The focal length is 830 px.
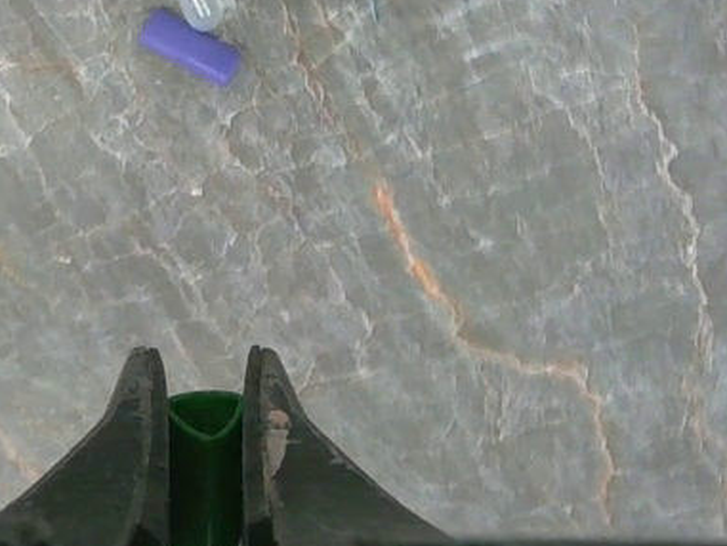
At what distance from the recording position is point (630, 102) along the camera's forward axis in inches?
9.71

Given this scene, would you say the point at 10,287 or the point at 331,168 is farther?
the point at 10,287

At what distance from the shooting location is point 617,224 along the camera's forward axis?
274 millimetres

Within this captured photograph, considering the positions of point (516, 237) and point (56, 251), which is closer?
point (516, 237)

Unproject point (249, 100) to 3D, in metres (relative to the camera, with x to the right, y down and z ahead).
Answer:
(-0.037, -0.055, 0.262)

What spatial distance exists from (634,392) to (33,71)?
24.1cm

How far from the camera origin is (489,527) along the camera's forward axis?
383 mm

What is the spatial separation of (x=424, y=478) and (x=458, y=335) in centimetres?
8.8

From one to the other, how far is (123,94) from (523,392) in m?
0.18

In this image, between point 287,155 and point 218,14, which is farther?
point 287,155

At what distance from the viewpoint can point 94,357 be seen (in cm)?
35.4

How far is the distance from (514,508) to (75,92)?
25.1 centimetres

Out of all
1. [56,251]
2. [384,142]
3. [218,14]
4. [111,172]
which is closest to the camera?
[218,14]

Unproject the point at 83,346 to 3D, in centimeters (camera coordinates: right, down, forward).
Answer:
(-12.4, 3.3, 35.0)

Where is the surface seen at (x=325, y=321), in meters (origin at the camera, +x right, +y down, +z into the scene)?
(-0.016, 0.018, 0.318)

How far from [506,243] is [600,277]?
0.107ft

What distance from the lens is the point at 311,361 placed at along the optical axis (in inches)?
13.12

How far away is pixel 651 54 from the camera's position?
237 millimetres

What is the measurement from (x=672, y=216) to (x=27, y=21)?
21.2 centimetres

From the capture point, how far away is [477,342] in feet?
1.03

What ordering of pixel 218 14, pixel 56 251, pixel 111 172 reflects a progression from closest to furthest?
pixel 218 14
pixel 111 172
pixel 56 251

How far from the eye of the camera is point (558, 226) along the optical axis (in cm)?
27.6

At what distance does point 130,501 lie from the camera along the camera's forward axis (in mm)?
78
